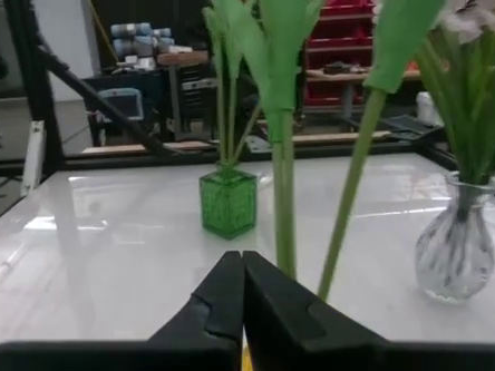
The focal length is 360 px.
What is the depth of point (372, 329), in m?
0.297
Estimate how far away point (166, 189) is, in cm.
60.3
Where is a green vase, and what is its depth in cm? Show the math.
Position in the image: (227, 185)
Edge pixels: (227, 168), (230, 238)
Apparent span = sqrt((230 - 227)^2 + (238 - 168)^2) = 70 px
Actual span: about 8.6 cm
Distance from the camera = focal length * actual span / apparent span = 360 * 8.6 / 70 = 44.2 cm
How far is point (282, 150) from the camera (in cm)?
16.7
